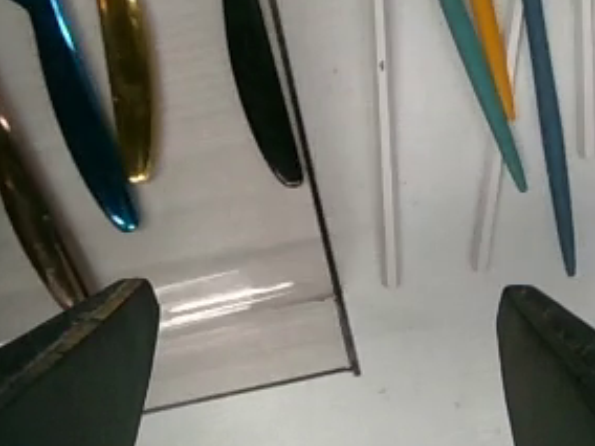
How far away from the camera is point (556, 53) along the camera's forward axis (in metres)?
0.33

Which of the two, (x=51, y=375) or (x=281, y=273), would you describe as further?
(x=281, y=273)

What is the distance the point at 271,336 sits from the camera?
14.36 inches

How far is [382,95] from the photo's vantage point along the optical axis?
0.32 m

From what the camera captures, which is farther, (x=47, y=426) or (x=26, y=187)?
(x=26, y=187)

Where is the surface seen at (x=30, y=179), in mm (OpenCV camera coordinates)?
(-108, -18, 342)

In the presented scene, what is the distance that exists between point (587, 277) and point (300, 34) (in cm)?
16.5

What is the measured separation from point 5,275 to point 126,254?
2.06 inches

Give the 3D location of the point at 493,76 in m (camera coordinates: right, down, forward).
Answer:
(0.079, -0.059, 0.322)

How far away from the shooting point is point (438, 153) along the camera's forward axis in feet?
1.11

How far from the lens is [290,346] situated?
366 mm

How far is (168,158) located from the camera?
1.116 feet

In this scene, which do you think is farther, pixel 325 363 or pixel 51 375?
pixel 325 363

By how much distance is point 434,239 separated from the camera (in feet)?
1.15

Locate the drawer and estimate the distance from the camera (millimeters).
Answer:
[229, 287], 358 millimeters

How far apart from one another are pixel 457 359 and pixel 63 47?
0.21m

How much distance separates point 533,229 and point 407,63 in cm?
9.1

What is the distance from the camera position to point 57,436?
10.5 cm
